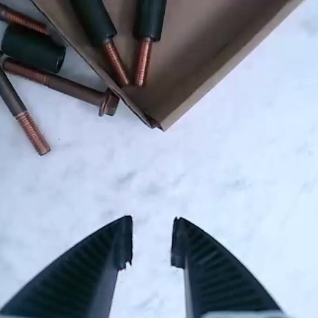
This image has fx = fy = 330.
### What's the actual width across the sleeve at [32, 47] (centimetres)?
approx. 2.1 centimetres

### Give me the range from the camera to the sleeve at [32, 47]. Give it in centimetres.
approx. 20.2 centimetres

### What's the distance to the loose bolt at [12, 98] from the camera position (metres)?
approx. 0.211 metres

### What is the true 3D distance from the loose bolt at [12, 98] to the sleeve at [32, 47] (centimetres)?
approx. 3.4 centimetres

